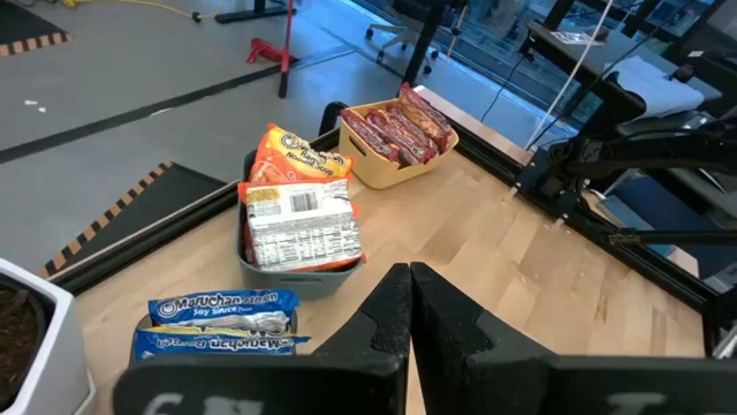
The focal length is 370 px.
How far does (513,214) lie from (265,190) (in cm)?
50.0

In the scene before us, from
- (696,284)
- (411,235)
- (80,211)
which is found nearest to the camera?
(411,235)

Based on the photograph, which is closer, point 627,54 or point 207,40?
point 627,54

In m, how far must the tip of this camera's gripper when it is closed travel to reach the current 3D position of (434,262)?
0.48

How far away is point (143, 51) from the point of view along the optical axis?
2.16 metres

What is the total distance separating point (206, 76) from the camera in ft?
7.18

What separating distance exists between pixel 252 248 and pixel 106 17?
270.1cm

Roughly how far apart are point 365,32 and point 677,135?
324.0 centimetres

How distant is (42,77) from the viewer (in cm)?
177.2

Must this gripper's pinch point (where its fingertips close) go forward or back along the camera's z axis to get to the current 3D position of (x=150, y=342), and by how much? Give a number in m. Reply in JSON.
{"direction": "forward", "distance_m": 0.197}

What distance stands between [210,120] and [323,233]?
5.832 ft

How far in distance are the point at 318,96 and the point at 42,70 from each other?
55.42 inches

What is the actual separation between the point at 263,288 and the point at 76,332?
0.18 metres

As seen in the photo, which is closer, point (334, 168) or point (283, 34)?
point (334, 168)

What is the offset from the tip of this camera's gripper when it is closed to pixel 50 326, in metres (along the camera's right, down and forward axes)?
(-0.224, 0.057, 0.135)

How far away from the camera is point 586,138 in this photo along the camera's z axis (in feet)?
2.16

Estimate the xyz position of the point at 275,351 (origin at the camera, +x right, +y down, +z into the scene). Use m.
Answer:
(-0.082, 0.120, 0.318)

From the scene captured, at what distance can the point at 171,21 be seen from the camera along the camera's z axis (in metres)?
2.48

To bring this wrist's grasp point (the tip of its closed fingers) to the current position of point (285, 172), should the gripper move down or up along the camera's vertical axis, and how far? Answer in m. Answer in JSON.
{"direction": "up", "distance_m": 0.069}

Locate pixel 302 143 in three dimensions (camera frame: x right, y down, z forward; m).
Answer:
(-0.094, -0.091, 0.501)

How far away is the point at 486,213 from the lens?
70.2 cm

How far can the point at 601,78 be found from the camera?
1.04 metres

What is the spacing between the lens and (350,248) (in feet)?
1.45

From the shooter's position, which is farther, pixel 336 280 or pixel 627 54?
pixel 627 54

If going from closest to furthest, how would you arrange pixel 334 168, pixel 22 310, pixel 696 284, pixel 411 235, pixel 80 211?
pixel 22 310 < pixel 334 168 < pixel 411 235 < pixel 696 284 < pixel 80 211

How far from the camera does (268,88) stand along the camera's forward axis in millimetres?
2308

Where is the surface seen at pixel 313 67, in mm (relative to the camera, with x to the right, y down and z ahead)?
(-416, -1026, 2653)
